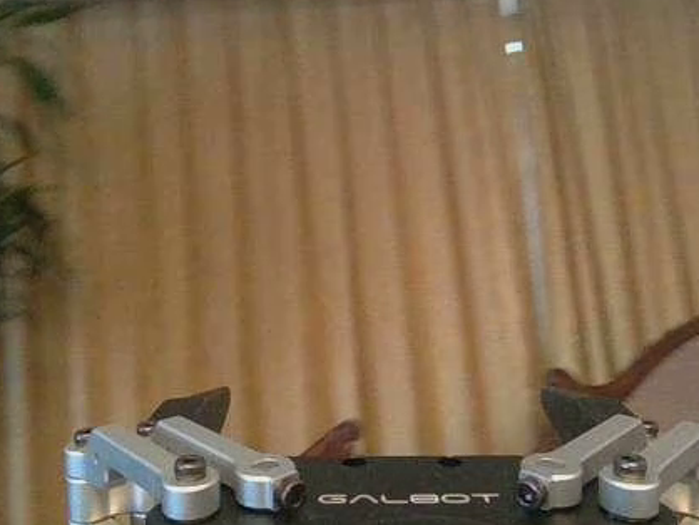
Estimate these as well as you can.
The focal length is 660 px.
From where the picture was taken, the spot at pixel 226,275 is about 2.18 m away.
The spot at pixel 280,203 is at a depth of 2.21 m.
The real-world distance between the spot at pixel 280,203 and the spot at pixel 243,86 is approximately 0.43 m.
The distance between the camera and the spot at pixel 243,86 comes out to 2.25 m.
